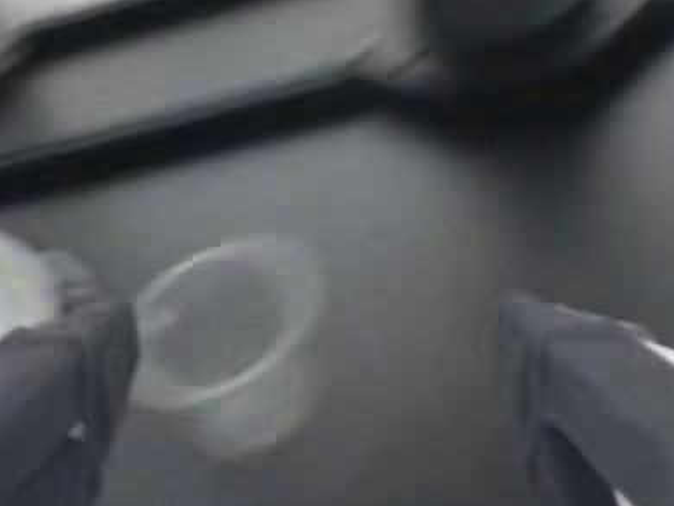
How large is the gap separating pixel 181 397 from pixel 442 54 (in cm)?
26.4

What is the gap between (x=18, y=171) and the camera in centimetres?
74.9

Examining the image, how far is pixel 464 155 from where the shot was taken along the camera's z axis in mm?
636

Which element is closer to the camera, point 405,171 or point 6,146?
point 405,171

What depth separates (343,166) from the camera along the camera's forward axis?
661 mm

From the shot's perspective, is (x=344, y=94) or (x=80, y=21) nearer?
(x=344, y=94)

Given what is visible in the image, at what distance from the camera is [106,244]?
0.680 metres

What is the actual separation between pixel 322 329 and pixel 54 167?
263 millimetres

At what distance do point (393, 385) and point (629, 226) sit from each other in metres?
0.145

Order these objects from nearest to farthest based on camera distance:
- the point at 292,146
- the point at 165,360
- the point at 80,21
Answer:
the point at 165,360 < the point at 292,146 < the point at 80,21

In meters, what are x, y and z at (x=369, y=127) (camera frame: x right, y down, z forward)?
(0.019, -0.076, 0.676)

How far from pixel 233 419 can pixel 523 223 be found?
0.602 ft

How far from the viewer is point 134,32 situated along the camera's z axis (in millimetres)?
825

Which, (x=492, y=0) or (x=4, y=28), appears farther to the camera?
(x=4, y=28)

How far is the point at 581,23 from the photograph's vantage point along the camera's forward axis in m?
0.646

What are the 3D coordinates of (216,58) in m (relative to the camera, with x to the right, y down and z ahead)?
(-0.084, -0.135, 0.770)

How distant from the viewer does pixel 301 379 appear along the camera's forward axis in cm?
56.5

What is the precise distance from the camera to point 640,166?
23.26 inches

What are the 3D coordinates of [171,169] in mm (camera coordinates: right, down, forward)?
(-106, -53, 708)

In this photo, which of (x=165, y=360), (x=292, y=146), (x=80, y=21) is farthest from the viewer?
(x=80, y=21)

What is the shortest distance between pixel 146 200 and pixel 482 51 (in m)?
0.226

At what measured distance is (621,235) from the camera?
0.564 meters

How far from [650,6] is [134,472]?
0.392 meters
